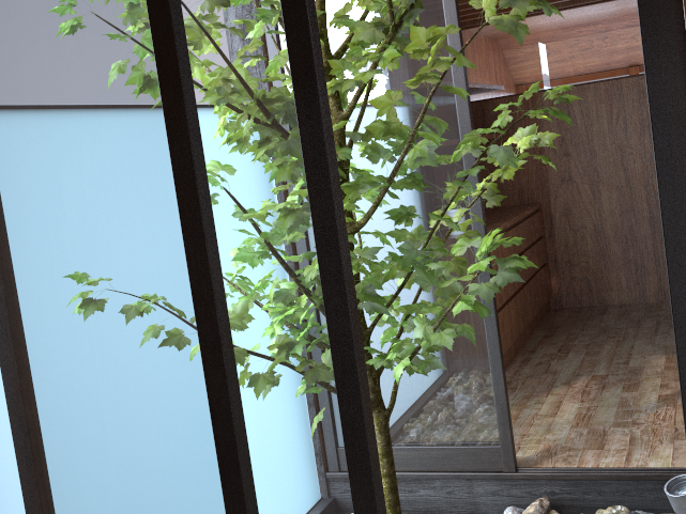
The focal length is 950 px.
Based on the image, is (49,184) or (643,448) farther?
(643,448)

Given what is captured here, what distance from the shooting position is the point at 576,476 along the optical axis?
358cm

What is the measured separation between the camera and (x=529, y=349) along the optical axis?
18.7 ft

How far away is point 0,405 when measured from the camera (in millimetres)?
1866

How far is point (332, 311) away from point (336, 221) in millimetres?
154

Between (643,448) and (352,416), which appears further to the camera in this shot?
(643,448)

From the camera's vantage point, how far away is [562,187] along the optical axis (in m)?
6.74

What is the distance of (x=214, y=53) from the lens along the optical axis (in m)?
1.64

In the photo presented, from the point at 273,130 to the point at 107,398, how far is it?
1.97ft

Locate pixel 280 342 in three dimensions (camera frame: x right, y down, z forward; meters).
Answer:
(-0.11, 0.15, 1.68)

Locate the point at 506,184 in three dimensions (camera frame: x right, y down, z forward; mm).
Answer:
(1165, -521, 6866)

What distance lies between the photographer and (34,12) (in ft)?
5.58

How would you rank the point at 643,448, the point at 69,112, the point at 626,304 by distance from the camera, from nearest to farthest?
the point at 69,112
the point at 643,448
the point at 626,304

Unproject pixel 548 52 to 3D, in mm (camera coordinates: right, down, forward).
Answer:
(1424, -1423, 6692)

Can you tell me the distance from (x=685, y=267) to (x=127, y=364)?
0.97 meters

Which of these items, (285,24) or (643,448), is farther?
(643,448)

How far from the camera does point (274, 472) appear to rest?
172 cm

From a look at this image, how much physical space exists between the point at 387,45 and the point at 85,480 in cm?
132

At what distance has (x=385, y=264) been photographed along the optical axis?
2.64m

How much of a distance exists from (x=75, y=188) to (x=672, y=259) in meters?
1.03

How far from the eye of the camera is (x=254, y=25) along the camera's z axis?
161cm

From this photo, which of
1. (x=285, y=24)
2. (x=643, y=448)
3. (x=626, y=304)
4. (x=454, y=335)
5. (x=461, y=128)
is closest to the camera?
(x=285, y=24)

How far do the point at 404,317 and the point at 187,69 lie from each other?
4.42 feet
